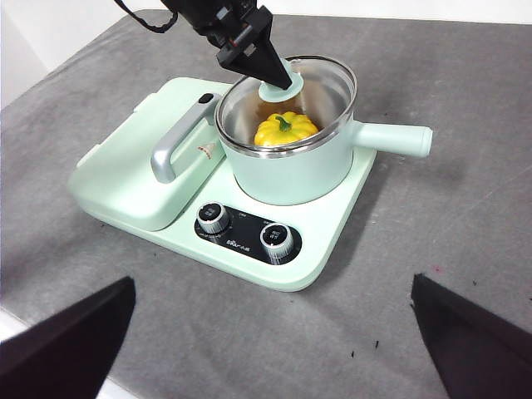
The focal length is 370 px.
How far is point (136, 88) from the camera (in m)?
0.78
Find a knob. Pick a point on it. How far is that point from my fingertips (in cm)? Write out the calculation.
Where the fingertips would meet: pixel (275, 288), depth ≈ 12.3 cm
Knob: pixel (213, 218), depth ≈ 42.4 cm
Forward = object depth - fingertip depth = 42.4 - 12.3 = 30.1 cm
Right of the fingertips ≈ -6.8 cm
Down from the fingertips ≈ -0.7 cm
Total distance = √(forward² + right² + down²) = √(30.1² + (-6.8)² + (-0.7)²) = 30.9 cm
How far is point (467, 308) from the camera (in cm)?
9.6
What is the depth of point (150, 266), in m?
0.49
